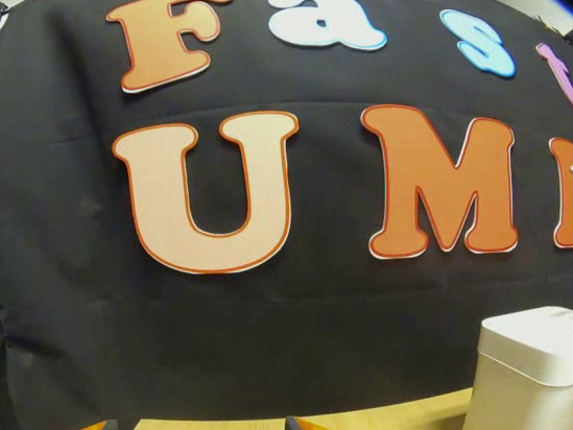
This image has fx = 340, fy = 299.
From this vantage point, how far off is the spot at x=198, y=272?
573 millimetres
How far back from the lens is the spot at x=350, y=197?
583 millimetres
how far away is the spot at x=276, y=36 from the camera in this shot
582 millimetres
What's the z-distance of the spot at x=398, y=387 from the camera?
613 millimetres
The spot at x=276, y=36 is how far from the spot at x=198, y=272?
550 millimetres
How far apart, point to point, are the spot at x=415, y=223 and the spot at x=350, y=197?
134 millimetres
